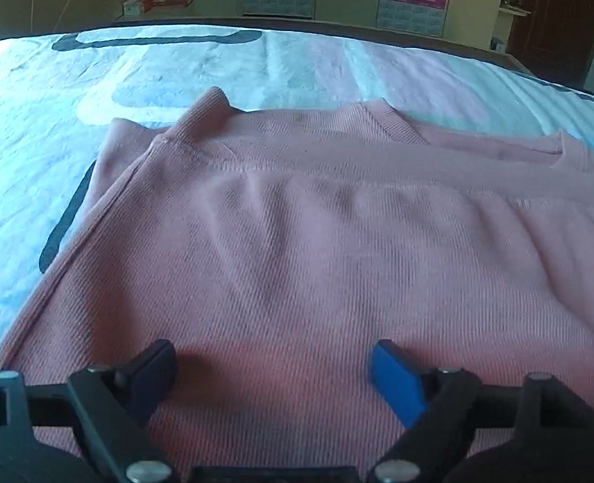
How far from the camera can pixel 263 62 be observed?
14.77 inches

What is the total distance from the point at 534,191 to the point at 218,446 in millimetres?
238

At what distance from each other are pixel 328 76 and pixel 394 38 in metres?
1.50

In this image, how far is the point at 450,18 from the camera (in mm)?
2117

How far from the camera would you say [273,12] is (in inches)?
83.62

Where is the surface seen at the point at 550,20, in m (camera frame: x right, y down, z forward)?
(1.917, -1.654, 2.420)

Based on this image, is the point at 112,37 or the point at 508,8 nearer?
the point at 112,37

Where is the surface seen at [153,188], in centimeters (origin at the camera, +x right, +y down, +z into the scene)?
(-7.6, -2.8, 21.3)

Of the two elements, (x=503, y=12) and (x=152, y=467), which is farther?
(x=503, y=12)

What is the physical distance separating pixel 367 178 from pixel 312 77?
0.546ft

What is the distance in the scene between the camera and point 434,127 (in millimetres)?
299

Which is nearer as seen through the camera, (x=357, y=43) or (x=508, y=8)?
(x=357, y=43)

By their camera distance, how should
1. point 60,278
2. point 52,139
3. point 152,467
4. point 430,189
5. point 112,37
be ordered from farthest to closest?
point 112,37, point 52,139, point 430,189, point 60,278, point 152,467

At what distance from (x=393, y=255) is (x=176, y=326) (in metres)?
0.10

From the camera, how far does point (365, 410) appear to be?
14.2 centimetres

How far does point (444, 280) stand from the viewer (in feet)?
0.58

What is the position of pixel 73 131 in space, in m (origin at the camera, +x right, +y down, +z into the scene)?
(-0.164, -0.083, 0.273)

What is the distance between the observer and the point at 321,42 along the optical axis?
1.416 feet

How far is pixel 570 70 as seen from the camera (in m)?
2.69

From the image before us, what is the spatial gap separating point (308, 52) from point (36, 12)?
48.94 inches

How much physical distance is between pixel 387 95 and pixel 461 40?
2.35m

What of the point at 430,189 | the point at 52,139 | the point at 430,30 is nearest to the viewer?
the point at 430,189

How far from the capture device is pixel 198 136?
0.791ft
